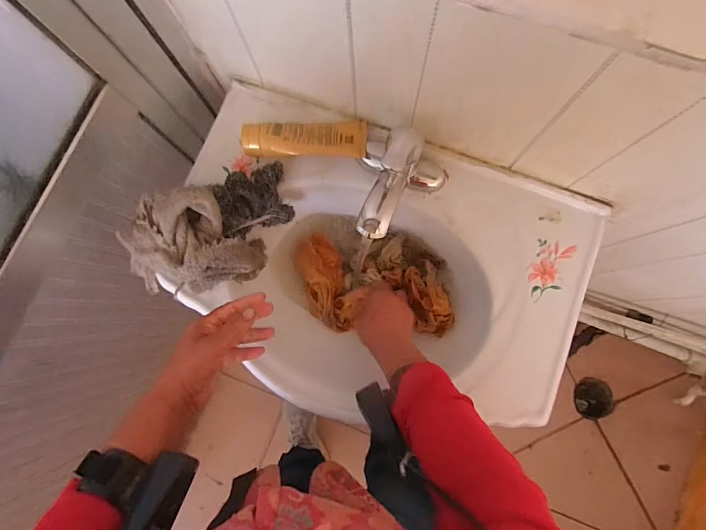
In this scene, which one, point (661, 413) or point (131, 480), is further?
point (661, 413)

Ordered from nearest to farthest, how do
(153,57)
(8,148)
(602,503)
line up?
(8,148), (153,57), (602,503)

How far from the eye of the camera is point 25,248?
1.512 ft

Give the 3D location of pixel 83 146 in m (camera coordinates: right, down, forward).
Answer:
(-0.324, -0.145, 0.481)

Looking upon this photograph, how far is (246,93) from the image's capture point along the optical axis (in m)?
0.618

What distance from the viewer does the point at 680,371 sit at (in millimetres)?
1235

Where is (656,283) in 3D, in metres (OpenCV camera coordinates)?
(0.690, 0.038, 0.882)

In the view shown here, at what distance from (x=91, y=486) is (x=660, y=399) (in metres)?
1.553

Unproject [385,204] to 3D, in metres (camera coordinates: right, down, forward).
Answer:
(0.044, -0.082, 0.526)

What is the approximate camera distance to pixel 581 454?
1267mm

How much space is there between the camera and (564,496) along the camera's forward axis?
1268mm

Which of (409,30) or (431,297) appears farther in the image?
(431,297)

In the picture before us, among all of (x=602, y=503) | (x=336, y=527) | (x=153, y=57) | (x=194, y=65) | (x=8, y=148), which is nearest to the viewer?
(x=336, y=527)

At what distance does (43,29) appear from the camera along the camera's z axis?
15.22 inches

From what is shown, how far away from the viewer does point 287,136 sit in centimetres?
56.6

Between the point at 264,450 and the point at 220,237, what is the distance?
95.8 cm

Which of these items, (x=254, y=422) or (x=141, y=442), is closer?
(x=141, y=442)

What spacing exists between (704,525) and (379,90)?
1482mm

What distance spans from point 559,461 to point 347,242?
3.642 ft

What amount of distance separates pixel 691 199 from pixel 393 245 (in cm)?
39.7

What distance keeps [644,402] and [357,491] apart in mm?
1291

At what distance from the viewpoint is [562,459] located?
4.186ft

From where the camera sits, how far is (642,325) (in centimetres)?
98.5
